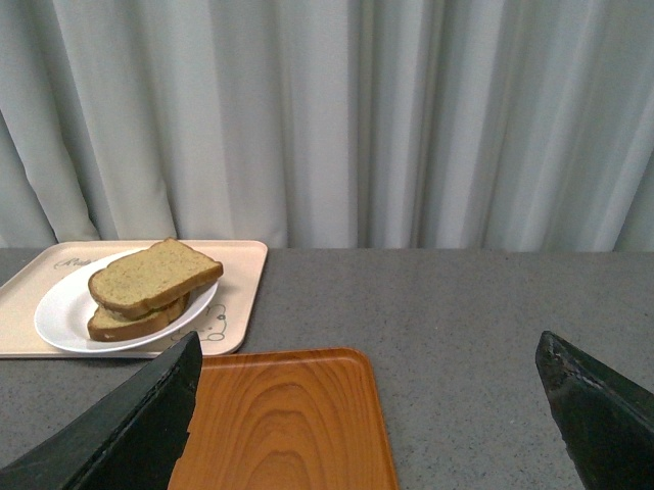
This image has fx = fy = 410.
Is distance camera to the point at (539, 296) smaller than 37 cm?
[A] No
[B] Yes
[A] No

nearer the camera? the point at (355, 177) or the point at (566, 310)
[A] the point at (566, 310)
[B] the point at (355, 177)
[A] the point at (566, 310)

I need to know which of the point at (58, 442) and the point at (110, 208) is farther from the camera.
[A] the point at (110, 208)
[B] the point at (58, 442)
[A] the point at (110, 208)

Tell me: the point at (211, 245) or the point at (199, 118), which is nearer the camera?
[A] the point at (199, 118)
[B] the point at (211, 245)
[A] the point at (199, 118)

